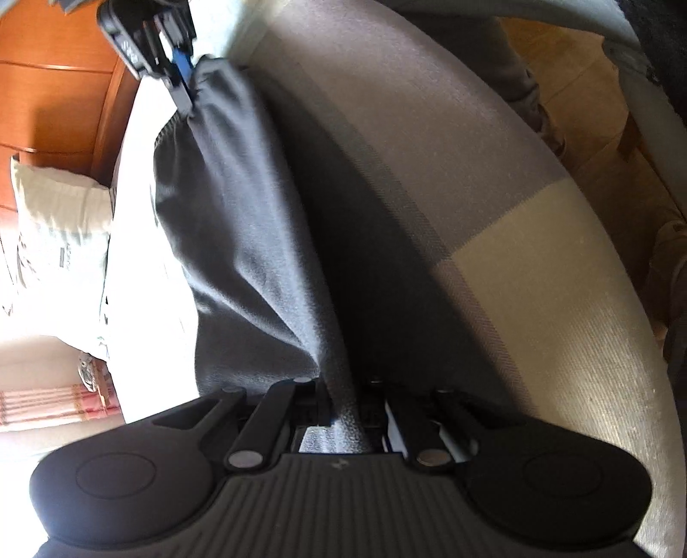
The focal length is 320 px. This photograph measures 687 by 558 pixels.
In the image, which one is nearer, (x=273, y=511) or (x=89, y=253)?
(x=273, y=511)

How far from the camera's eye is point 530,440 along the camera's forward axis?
5.9 centimetres

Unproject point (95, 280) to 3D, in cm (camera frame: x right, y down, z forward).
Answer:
(-77.4, -3.1, 79.7)

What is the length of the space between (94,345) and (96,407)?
3.159 ft

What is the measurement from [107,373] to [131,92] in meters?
1.645

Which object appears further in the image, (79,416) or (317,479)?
(79,416)

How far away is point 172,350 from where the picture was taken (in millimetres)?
446

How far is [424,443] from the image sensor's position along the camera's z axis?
0.065 meters

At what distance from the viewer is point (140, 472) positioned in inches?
1.94

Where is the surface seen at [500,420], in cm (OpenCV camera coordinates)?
(4.3, 3.5, 7.2)

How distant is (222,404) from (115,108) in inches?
34.22

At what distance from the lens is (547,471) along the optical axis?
0.049 metres

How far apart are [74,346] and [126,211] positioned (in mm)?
1160

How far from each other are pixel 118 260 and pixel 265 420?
2.727 ft

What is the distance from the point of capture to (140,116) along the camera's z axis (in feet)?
1.699

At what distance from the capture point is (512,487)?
0.047m

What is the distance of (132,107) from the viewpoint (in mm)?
577

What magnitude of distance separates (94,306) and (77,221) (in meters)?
0.386

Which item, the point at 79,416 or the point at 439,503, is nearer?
the point at 439,503

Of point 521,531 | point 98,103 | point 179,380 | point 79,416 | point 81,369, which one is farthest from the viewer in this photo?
point 79,416

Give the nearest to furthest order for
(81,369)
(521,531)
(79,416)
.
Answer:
(521,531), (81,369), (79,416)

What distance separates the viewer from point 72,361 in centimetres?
177.3

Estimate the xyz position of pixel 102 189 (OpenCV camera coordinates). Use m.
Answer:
(-0.644, -0.272, 0.660)
